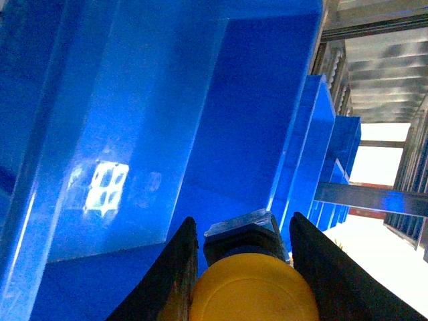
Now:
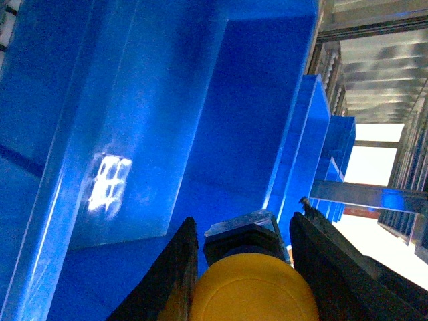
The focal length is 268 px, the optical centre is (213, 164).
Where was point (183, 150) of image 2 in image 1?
[182, 155]
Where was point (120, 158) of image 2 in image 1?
[116, 164]
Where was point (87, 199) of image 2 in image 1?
[81, 208]
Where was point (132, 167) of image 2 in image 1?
[128, 173]
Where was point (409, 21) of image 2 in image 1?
[416, 18]
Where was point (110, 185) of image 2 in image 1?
[105, 193]
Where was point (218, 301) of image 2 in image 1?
moved
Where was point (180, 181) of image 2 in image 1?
[180, 187]
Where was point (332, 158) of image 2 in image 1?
[336, 160]
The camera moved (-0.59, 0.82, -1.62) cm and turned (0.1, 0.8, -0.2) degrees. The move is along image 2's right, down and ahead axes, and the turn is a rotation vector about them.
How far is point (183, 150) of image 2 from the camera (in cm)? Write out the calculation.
Match in image 1: (182, 155)
Lens distortion: small
Corrected for the turn = (182, 155) rotated by (-0.1, -0.8, 0.2) degrees = (178, 155)
Disparity in x = 178 − 183 = -5 px, too small to triangulate
Depth ≈ 46.4 cm
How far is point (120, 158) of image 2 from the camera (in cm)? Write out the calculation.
Match in image 1: (116, 164)
Lens distortion: small
Corrected for the turn = (116, 164) rotated by (-0.1, -0.8, 0.2) degrees = (112, 164)
Disparity in x = 112 − 120 = -8 px, too small to triangulate
Depth ≈ 35.6 cm
